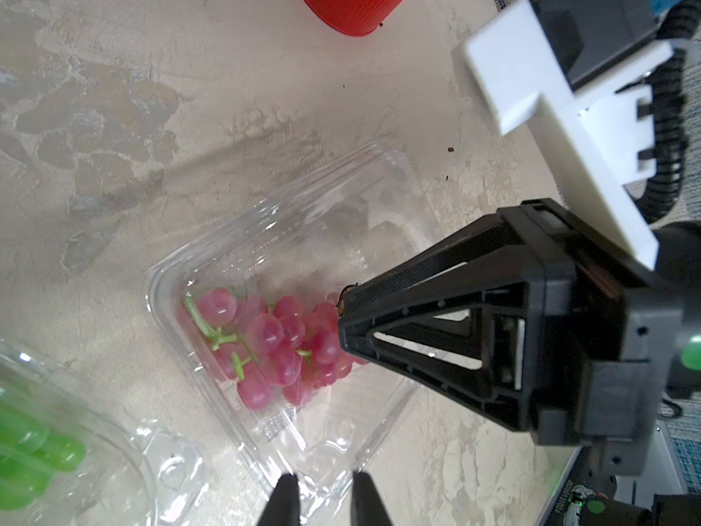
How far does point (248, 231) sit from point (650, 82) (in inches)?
7.78

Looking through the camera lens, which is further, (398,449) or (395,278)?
(398,449)

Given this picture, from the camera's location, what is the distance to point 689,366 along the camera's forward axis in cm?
13.6

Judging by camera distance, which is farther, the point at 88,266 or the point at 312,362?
the point at 312,362

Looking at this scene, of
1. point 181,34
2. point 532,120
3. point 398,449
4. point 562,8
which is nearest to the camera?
point 562,8

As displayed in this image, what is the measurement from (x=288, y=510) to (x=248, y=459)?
0.152 meters

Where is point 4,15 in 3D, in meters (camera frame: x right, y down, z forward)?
(-0.170, -0.114, 0.179)

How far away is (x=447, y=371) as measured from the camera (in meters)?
0.161

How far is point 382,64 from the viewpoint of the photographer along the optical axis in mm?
347

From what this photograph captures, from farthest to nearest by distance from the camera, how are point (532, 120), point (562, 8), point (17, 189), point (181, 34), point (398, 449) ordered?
1. point (398, 449)
2. point (181, 34)
3. point (17, 189)
4. point (532, 120)
5. point (562, 8)

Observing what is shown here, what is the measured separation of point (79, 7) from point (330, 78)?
0.167 metres

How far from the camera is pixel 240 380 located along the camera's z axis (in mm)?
203

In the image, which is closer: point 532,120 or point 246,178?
point 532,120

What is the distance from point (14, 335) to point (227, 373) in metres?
0.096

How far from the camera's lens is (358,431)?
10.30 inches

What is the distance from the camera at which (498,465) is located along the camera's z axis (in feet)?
1.138

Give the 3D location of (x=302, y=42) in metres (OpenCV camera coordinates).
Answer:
(-0.038, -0.158, 0.294)

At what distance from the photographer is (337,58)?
314 mm

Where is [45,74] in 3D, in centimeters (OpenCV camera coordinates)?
(-15.5, -8.9, 18.5)

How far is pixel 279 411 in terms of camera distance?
0.750 ft

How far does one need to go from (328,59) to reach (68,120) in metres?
0.193

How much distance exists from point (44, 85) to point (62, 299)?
10.3cm

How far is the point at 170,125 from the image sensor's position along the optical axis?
220mm
